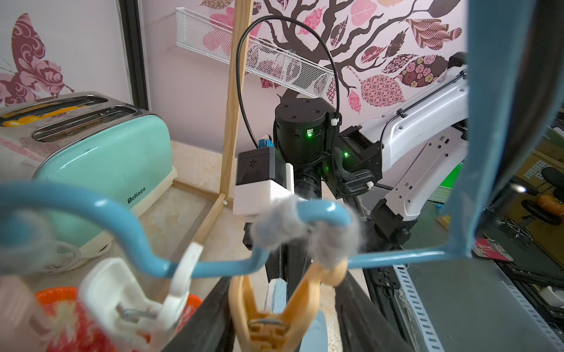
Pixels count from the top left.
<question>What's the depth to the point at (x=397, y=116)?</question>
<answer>roughly 27.3 cm</answer>
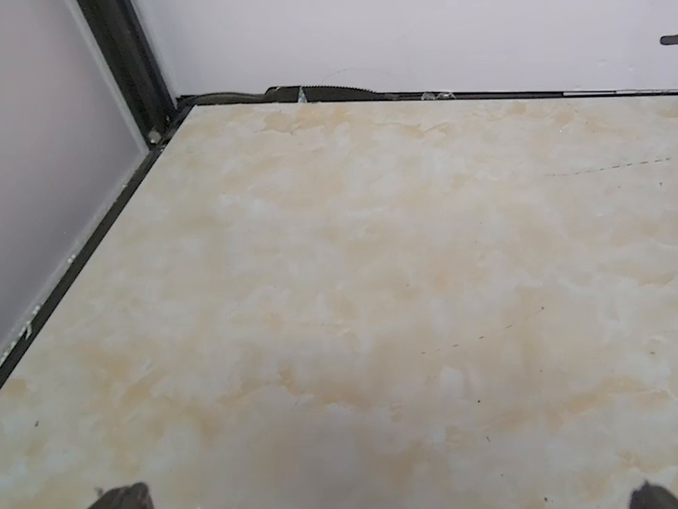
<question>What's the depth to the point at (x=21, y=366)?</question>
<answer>roughly 30.1 cm</answer>
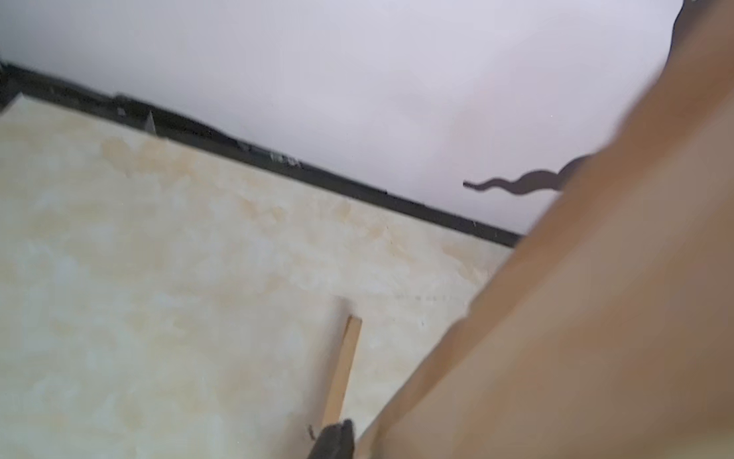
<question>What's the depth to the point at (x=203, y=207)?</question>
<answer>roughly 38.2 cm</answer>
